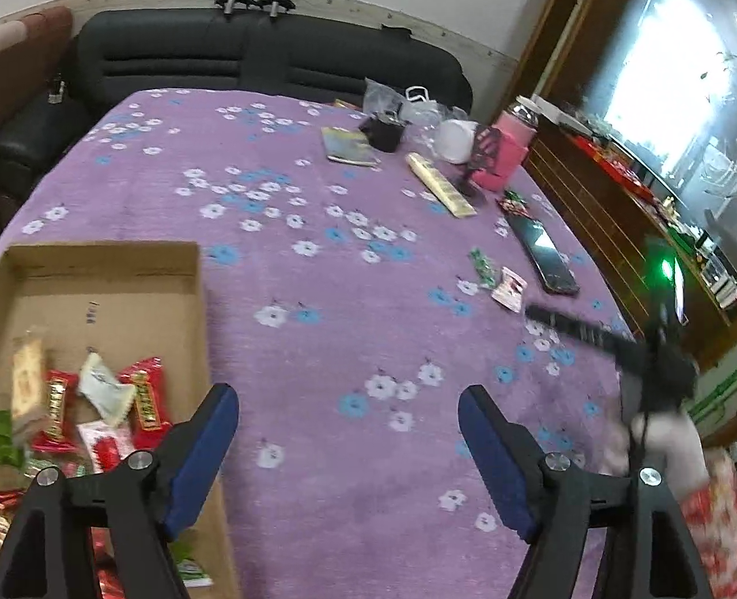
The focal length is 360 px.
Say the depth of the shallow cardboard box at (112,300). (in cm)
About 23.8 cm.
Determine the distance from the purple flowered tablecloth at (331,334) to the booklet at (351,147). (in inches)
Best guess: 14.0 in.
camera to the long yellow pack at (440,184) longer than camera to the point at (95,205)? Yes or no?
Yes.
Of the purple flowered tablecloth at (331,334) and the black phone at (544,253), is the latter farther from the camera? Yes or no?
Yes.
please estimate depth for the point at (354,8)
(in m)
The point at (354,8) sits about 1.204 m away.
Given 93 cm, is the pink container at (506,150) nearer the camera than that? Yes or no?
Yes.
